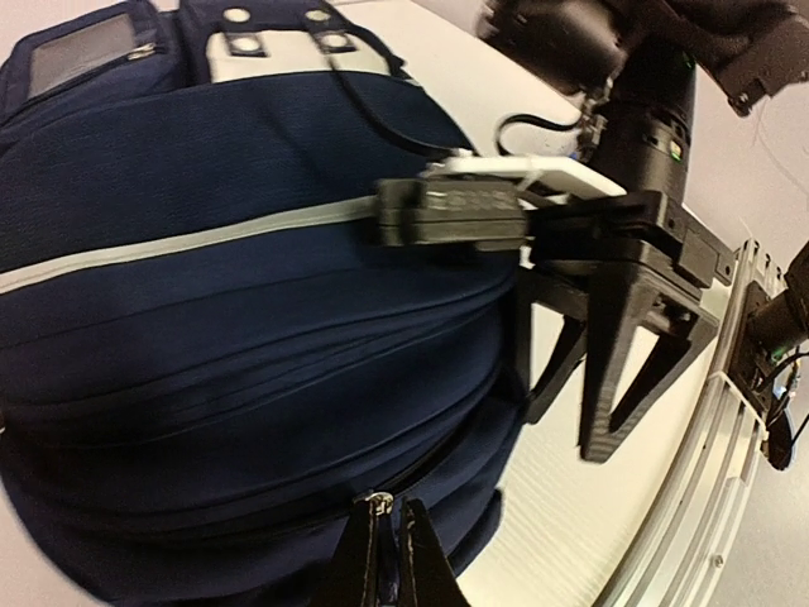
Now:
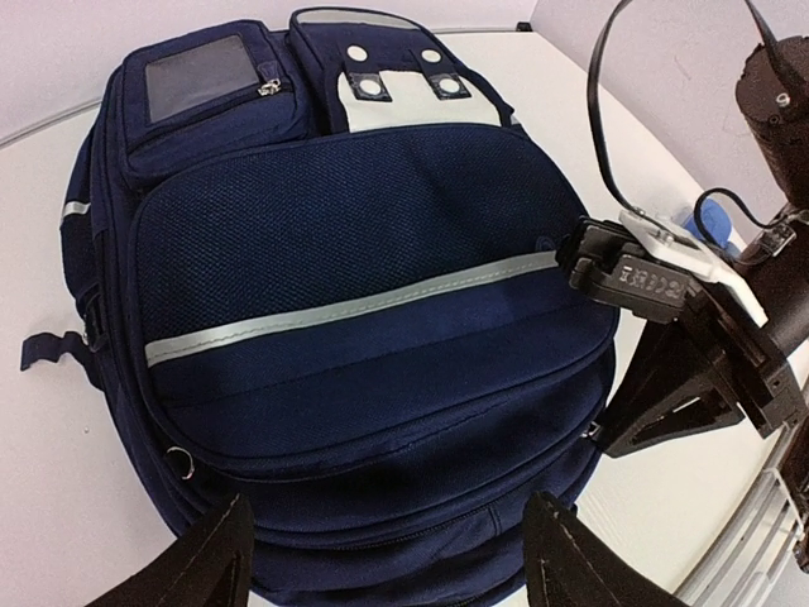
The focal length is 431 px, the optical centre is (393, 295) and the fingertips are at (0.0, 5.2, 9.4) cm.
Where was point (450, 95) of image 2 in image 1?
[335, 49]
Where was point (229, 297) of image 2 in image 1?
[55, 238]
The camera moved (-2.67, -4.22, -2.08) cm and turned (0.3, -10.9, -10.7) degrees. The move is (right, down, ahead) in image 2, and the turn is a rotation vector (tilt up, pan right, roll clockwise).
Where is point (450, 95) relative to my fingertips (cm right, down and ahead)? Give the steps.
Match in image 1: (335, 49)
Lens distortion: too large to triangulate
Depth ≈ 26.5 cm
Right of the camera ≈ 3.8 cm
Down from the camera ≈ -13.4 cm
Offset = (right, down, depth) − fingertips = (3.8, -13.4, 26.5) − (0.0, 5.2, 9.4) = (3.8, -18.6, 17.1) cm
If I closed now, would that point be between the fingertips? no
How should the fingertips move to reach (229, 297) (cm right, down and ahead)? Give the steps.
Match in image 1: (55, 238)
Lens distortion: too large to triangulate
Depth ≈ 16.1 cm
Right of the camera ≈ -6.4 cm
Down from the camera ≈ 0.1 cm
Offset = (right, down, depth) − fingertips = (-6.4, 0.1, 16.1) − (0.0, 5.2, 9.4) = (-6.4, -5.1, 6.7) cm
If I closed now, would that point be between the fingertips? no
